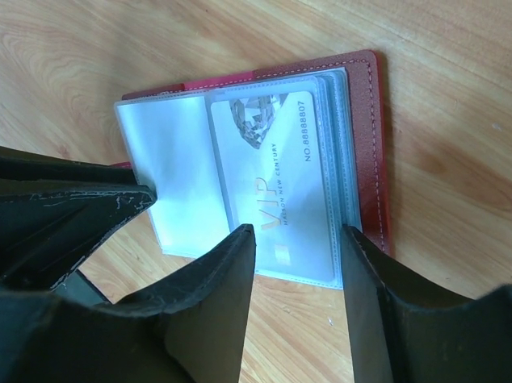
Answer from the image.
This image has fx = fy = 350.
> For the shortest reach from an image edge to the red cover near (359, 62), should the arm enter from the left or right edge?
A: left B: right
B: right
> Suppose the image is mirrored so that its top and bottom trade places. Is the red cover near (359, 62) then on the right or left side?
A: right B: left
A: right
